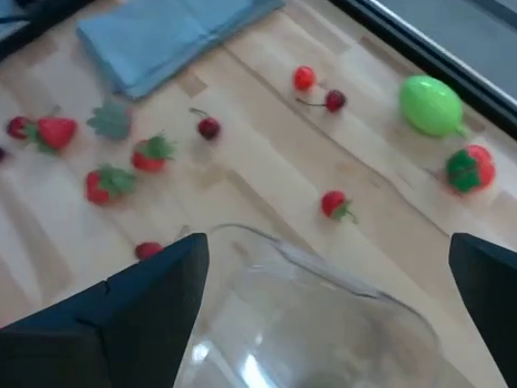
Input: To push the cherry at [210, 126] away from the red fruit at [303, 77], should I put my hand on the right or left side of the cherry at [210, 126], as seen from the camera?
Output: right
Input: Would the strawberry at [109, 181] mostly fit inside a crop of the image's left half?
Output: yes
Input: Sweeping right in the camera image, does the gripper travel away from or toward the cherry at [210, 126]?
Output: away from
